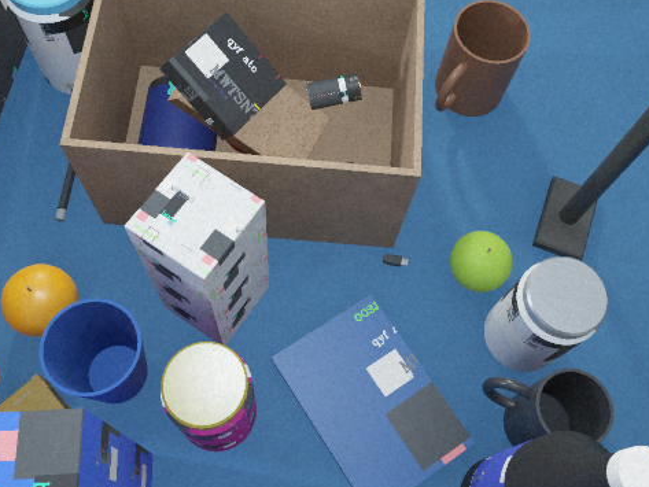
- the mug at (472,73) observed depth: 77.5 centimetres
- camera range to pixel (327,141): 82.4 centimetres
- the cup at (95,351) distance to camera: 71.9 centimetres
